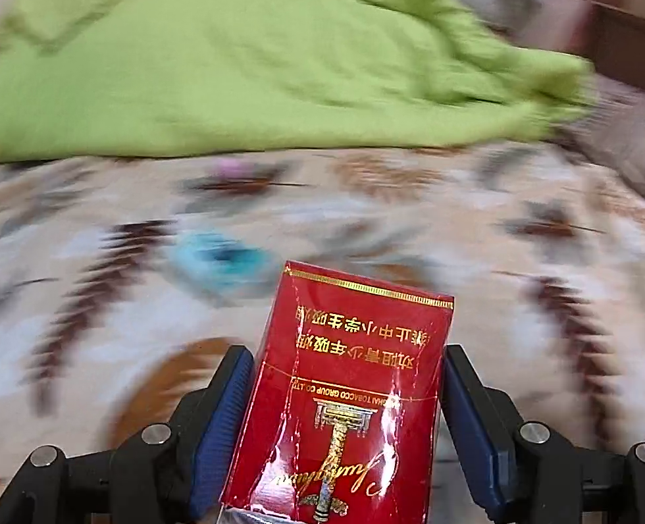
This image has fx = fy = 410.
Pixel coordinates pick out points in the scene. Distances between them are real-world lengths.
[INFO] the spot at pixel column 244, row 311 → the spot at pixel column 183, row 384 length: 8 cm
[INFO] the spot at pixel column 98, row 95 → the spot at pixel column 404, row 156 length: 46 cm
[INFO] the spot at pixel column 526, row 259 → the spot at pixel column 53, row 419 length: 41 cm
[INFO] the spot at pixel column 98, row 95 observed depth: 48 cm
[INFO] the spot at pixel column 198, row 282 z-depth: 32 cm
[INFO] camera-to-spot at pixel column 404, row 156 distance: 56 cm
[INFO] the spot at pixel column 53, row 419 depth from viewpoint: 19 cm
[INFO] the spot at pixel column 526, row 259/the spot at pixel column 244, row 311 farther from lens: the spot at pixel column 526, row 259
